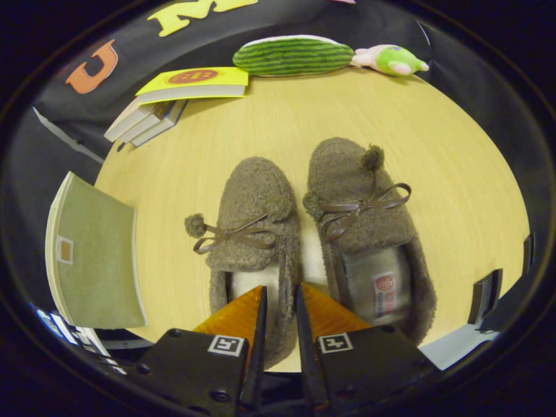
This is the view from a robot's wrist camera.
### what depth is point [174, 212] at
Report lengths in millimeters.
~271 mm

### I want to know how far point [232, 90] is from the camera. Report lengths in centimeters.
~33.6 cm

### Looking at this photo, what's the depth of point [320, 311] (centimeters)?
~9.6 cm

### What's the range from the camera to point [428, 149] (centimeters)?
~19.1 cm

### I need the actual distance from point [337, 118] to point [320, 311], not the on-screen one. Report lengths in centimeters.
~28.5 cm

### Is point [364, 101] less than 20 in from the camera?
Yes

